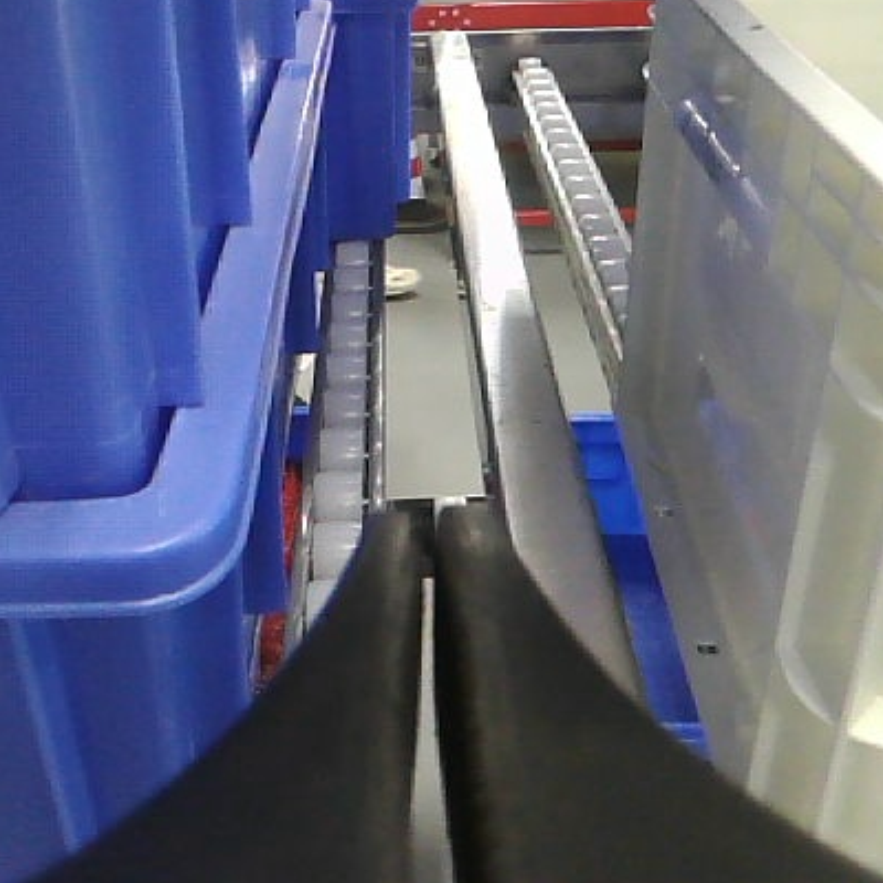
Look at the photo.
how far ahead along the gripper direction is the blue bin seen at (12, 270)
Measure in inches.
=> 3 inches.
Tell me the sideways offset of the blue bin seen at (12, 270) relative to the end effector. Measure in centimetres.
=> Left by 7 centimetres.
